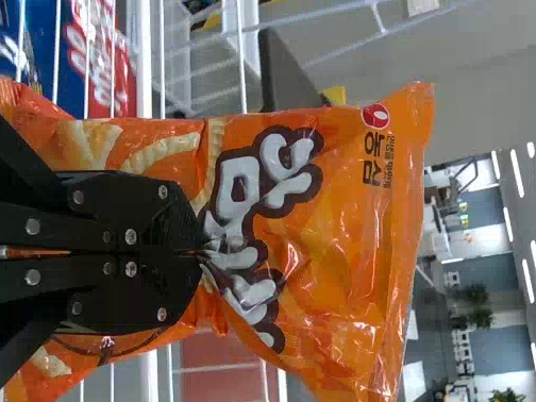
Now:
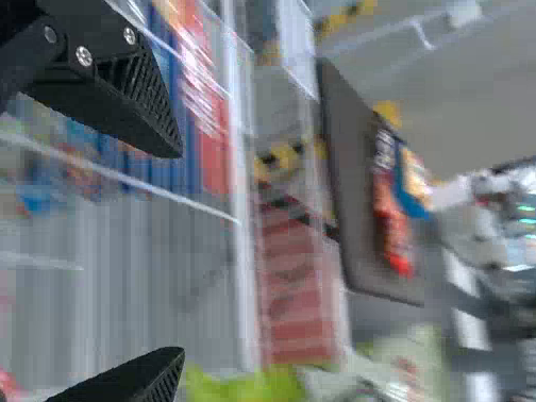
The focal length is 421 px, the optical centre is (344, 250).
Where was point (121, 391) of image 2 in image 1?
on the gripper
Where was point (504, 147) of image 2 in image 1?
[451, 143]
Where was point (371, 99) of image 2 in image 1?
[320, 81]
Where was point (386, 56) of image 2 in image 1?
[338, 37]
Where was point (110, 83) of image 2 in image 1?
moved
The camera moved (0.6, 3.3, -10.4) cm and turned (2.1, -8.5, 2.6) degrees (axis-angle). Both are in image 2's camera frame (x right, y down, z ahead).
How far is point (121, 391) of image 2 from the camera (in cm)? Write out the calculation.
In image 1: it moves with the camera, so can't triangulate
Depth: about 12.3 cm
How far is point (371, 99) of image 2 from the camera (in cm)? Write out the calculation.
In image 1: (320, 81)
Lens distortion: small
Corrected for the turn = (320, 81) rotated by (-2.1, 8.5, -2.6) degrees = (375, 98)
Shift in x = 375 - 371 = 4 px, too small to triangulate
Depth: about 183.7 cm
